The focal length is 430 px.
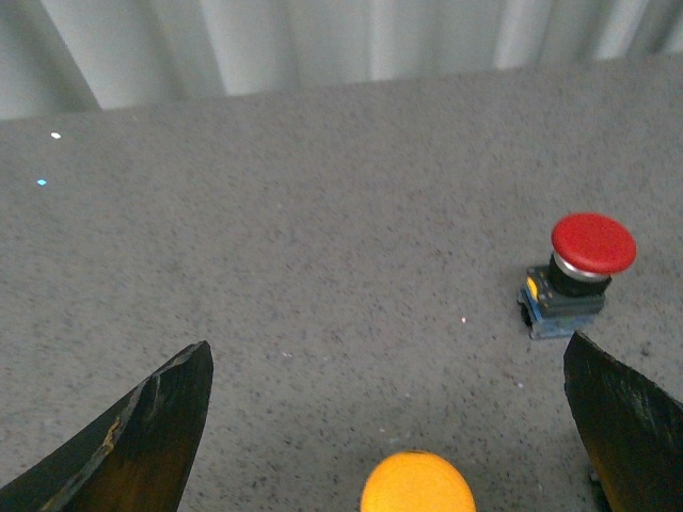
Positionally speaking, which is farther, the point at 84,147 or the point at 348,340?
the point at 84,147

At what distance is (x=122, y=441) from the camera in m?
0.07

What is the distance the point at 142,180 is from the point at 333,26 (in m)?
0.25

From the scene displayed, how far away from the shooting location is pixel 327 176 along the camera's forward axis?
37.8 cm

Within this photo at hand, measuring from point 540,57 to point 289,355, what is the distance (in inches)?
17.61

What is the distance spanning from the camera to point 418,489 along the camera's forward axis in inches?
5.61

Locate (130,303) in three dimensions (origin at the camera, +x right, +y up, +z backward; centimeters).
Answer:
(-14.8, -2.9, -29.9)

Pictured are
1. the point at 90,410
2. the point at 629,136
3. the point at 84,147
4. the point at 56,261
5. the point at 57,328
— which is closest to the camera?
the point at 90,410

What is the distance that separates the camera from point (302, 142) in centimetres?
41.9

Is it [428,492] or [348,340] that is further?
[348,340]

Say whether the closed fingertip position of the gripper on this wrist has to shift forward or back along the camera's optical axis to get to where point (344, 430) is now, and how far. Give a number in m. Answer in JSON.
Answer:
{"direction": "forward", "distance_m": 0.129}

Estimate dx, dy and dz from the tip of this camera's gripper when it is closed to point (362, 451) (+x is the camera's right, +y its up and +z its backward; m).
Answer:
(0.001, -0.081, -0.120)

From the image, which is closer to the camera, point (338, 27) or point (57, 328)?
point (57, 328)

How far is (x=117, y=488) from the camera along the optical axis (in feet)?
0.21

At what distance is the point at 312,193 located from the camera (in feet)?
1.19

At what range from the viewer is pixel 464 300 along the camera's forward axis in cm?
28.0

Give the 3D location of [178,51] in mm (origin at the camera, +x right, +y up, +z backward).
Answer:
(-181, 235, -472)

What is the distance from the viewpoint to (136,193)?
15.10 inches

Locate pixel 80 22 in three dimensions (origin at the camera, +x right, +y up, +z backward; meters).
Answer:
(-0.254, 0.233, -0.411)

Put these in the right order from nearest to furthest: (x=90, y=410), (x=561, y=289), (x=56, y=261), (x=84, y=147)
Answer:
(x=561, y=289) < (x=90, y=410) < (x=56, y=261) < (x=84, y=147)

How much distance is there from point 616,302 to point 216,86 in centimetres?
45.0

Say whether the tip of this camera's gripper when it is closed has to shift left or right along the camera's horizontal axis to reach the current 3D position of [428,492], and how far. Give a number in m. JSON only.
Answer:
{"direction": "right", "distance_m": 0.019}

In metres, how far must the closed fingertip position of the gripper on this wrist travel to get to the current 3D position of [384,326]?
0.17

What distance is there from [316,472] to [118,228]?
25.8cm

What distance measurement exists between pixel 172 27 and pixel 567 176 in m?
0.42

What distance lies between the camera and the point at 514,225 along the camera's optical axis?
0.32 metres

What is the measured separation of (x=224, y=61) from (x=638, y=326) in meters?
0.45
